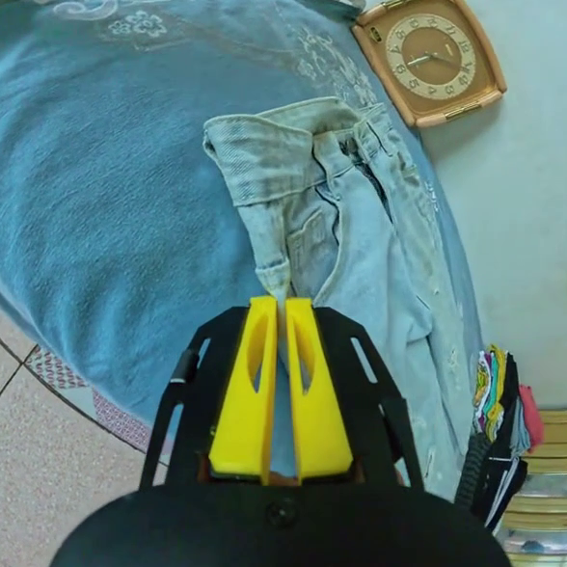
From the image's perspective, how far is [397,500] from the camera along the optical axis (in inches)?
1.72

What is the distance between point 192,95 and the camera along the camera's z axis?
223 mm

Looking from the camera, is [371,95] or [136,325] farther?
[371,95]

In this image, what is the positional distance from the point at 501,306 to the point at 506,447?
0.753m

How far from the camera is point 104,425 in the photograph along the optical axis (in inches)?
25.68

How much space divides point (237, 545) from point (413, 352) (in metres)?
0.529

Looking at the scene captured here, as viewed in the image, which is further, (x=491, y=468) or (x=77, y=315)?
(x=491, y=468)

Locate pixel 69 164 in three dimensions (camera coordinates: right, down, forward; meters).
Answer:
(-0.145, -0.086, 0.142)

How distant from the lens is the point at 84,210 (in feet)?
0.487

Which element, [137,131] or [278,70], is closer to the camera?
[137,131]

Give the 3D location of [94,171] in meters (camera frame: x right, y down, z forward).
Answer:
(-0.131, -0.082, 0.155)

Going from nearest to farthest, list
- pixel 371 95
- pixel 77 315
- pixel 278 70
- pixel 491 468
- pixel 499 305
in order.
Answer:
pixel 77 315 → pixel 278 70 → pixel 371 95 → pixel 491 468 → pixel 499 305

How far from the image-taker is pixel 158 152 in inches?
7.54

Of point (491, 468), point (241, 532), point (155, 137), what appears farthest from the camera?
point (491, 468)

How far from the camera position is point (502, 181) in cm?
86.3

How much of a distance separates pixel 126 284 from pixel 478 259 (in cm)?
145.9

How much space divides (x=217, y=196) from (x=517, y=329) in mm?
1787

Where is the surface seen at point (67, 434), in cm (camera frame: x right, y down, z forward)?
(-65.1, 43.5, 56.9)

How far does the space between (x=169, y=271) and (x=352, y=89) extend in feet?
1.968

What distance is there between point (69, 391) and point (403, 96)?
140.6 centimetres

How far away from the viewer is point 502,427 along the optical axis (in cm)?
102.8

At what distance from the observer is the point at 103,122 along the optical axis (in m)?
0.160

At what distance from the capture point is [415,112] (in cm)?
77.5
